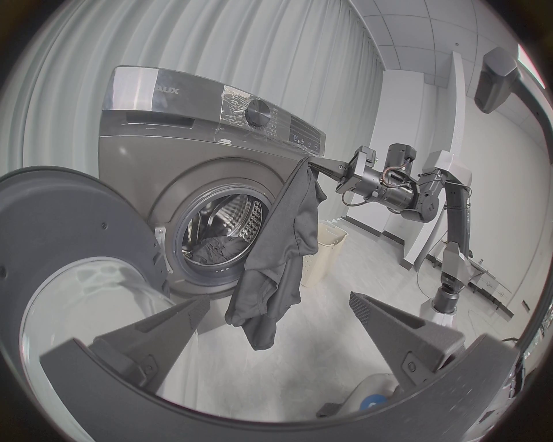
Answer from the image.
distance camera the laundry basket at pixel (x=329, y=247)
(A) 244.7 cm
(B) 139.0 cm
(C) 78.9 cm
C
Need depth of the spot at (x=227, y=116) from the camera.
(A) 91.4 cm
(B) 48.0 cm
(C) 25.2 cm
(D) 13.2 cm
C
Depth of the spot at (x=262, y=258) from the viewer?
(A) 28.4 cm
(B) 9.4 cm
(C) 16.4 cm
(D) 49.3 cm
A
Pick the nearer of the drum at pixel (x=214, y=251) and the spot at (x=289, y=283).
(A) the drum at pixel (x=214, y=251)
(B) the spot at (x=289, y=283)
B
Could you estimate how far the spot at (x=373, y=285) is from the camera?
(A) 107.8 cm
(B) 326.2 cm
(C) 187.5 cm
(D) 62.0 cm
A
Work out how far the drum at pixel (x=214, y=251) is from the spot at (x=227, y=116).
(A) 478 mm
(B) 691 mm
A
